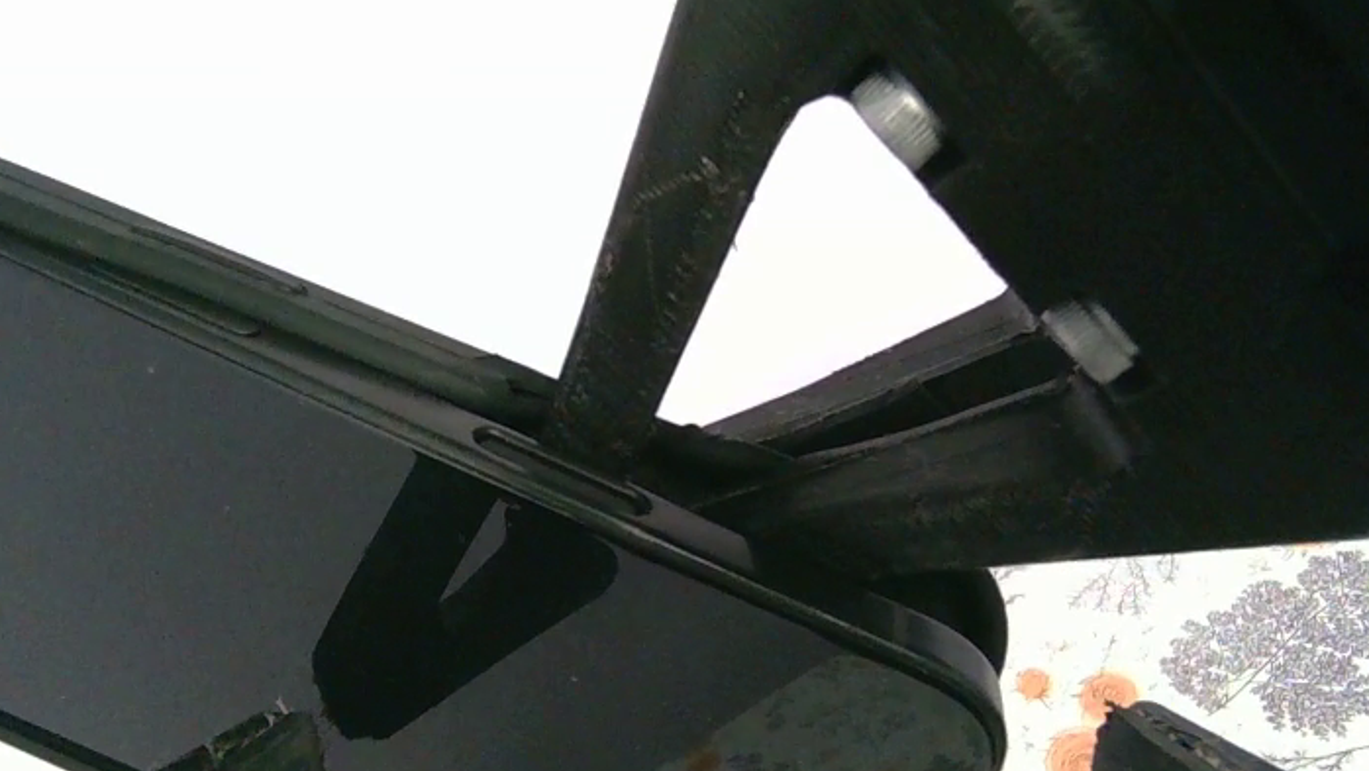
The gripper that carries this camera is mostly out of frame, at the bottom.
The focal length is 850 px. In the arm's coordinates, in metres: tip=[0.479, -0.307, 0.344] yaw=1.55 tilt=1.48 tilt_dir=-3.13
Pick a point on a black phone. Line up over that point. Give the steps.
Black phone: at (197, 530)
Going straight down, the gripper lands at: (704, 756)
Offset right in the picture ≈ -0.040 m
Offset up in the picture ≈ 0.008 m
Picture right, in the arm's axes = (cos(yaw), sin(yaw)) = (cos(1.55), sin(1.55)) = (0.021, 1.000)
Picture up, in the arm's axes = (-sin(yaw), cos(yaw)) = (-1.000, 0.021)
Move = offset right · picture right + offset up · picture up = -0.040 · (0.021, 1.000) + 0.008 · (-1.000, 0.021) = (-0.009, -0.040) m
Goal = tip + move = (0.479, -0.307) + (-0.009, -0.040) = (0.470, -0.347) m
Distance to move = √((-0.009)² + (-0.040)²) = 0.041 m
Already lined up (within 0.02 m)? 0.041 ≥ 0.02, so no
